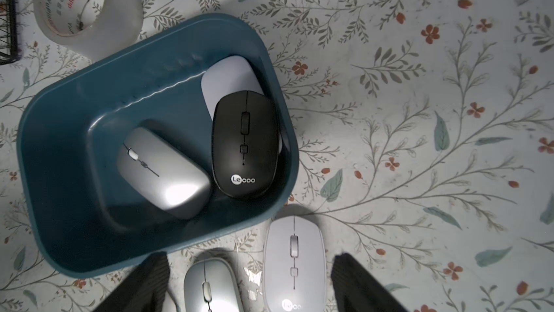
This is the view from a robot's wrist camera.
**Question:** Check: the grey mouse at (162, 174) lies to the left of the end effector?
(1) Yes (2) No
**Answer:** 1

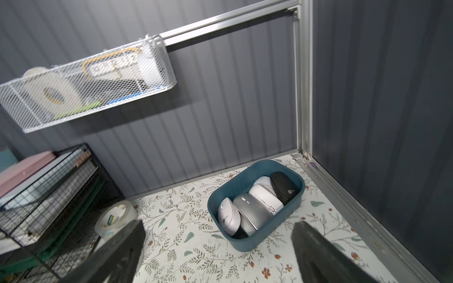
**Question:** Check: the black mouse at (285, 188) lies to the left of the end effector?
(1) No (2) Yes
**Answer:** 1

